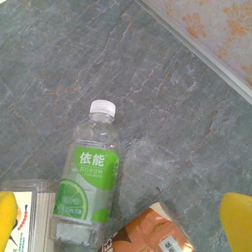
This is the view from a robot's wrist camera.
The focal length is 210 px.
can u tell if the orange-labelled bottle at [149, 233] is left or right of gripper
=> right
How much farther forward along the approach axis is the orange-labelled bottle at [149, 233] than the fingertips?
=> 0.054 m
Given the wrist camera frame, should the end effector be moved up or down to point directly at the orange-labelled bottle at [149, 233]?
=> down
